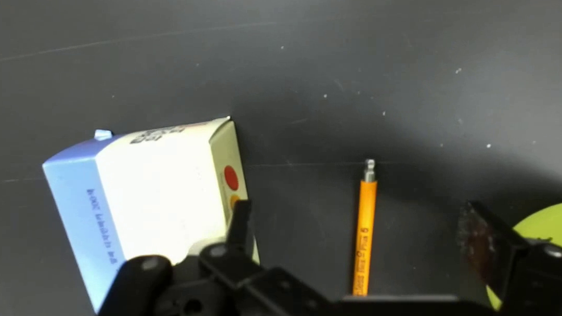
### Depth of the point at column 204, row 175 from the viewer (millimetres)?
154

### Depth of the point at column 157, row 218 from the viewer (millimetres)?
160

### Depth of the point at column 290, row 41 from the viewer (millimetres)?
177

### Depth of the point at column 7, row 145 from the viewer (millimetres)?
207

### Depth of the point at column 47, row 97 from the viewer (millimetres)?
197

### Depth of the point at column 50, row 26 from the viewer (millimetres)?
186

